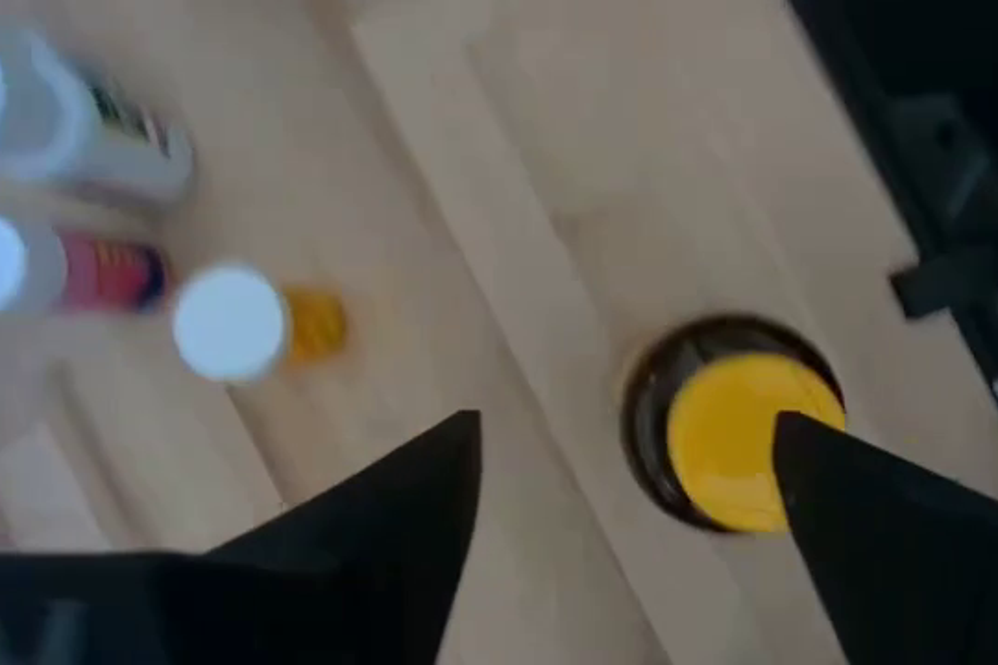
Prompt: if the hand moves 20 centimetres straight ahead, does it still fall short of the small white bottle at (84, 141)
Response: No

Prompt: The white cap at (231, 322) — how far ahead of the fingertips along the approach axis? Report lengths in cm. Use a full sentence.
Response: The remaining forward travel before the fingers are even with the white cap at (231, 322) is 12.4 centimetres.

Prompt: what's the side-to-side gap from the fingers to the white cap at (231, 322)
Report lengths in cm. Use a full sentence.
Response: To be in line with the white cap at (231, 322), the fingertips should slide 14.8 centimetres left.

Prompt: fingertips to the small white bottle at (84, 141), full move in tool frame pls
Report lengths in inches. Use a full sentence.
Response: Measured from the fingertips in the gripper frame, the small white bottle at (84, 141) lies 8.3 inches left, 1.9 inches up and 6.1 inches forward.

